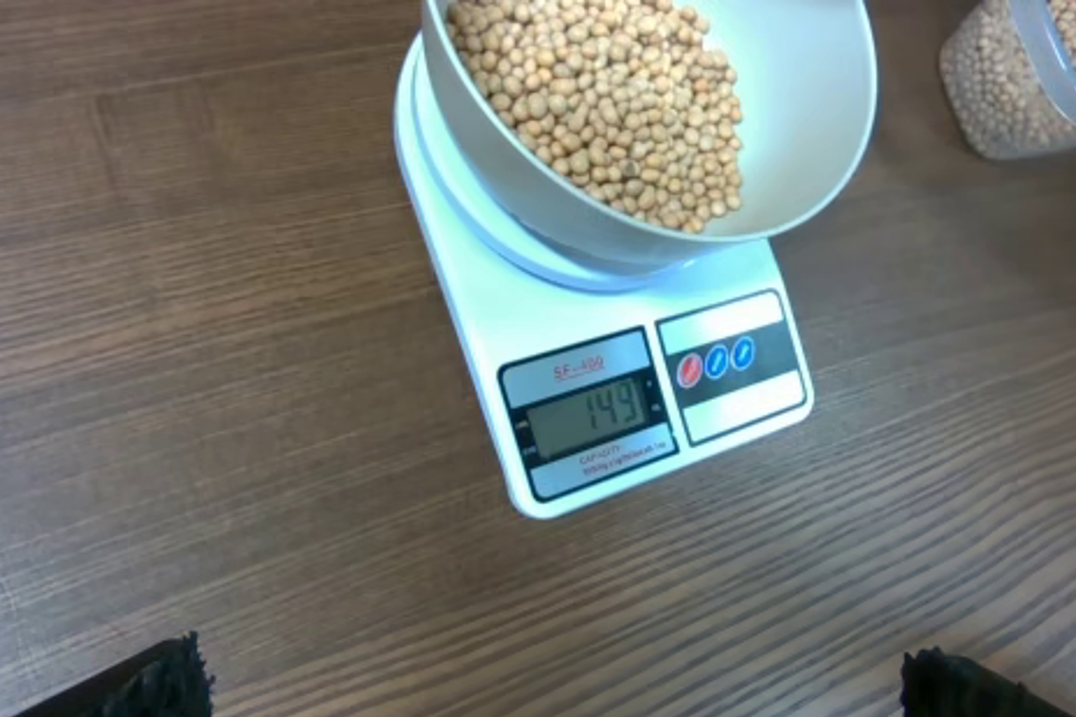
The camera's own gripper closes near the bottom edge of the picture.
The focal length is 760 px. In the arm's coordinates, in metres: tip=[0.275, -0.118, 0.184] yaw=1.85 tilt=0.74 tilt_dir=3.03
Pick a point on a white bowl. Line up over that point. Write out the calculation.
White bowl: at (796, 42)
Where the gripper would land: (397, 617)
Error right in the picture ≈ 0.134 m
Error up in the picture ≈ 0.224 m
Picture right, in the arm's axes = (cos(yaw), sin(yaw)) = (cos(1.85), sin(1.85)) = (-0.276, 0.961)
Picture up, in the arm's axes = (-sin(yaw), cos(yaw)) = (-0.961, -0.276)
Move = error right * picture right + error up * picture up = 0.134 * (-0.276, 0.961) + 0.224 * (-0.961, -0.276) = (-0.252, 0.067) m
Goal = tip + move = (0.275, -0.118) + (-0.252, 0.067) = (0.023, -0.051) m
Length of the move = sqrt((-0.252)^2 + 0.067^2) = 0.261 m
Lined up before moving (within 0.02 m)? 0.261 >= 0.02, so no
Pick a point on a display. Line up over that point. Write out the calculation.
Display: at (597, 414)
Where the gripper would land: (397, 617)
Error right in the picture ≈ 0.072 m
Error up in the picture ≈ 0.079 m
Picture right, in the arm's axes = (cos(yaw), sin(yaw)) = (cos(1.85), sin(1.85)) = (-0.276, 0.961)
Picture up, in the arm's axes = (-sin(yaw), cos(yaw)) = (-0.961, -0.276)
Move = error right * picture right + error up * picture up = 0.072 * (-0.276, 0.961) + 0.079 * (-0.961, -0.276) = (-0.096, 0.047) m
Goal = tip + move = (0.275, -0.118) + (-0.096, 0.047) = (0.179, -0.071) m
Length of the move = sqrt((-0.096)^2 + 0.047^2) = 0.107 m
Lined up before moving (within 0.02 m)? 0.107 >= 0.02, so no
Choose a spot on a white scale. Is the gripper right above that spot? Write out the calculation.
White scale: at (636, 370)
Where the gripper would land: (397, 617)
Error right in the picture ≈ 0.089 m
Error up in the picture ≈ 0.098 m
Picture right, in the arm's axes = (cos(yaw), sin(yaw)) = (cos(1.85), sin(1.85)) = (-0.276, 0.961)
Picture up, in the arm's axes = (-sin(yaw), cos(yaw)) = (-0.961, -0.276)
Move = error right * picture right + error up * picture up = 0.089 * (-0.276, 0.961) + 0.098 * (-0.961, -0.276) = (-0.119, 0.058) m
Goal = tip + move = (0.275, -0.118) + (-0.119, 0.058) = (0.156, -0.060) m
Length of the move = sqrt((-0.119)^2 + 0.058^2) = 0.132 m
Lined up (within 0.02 m)? 0.132 >= 0.02, so no
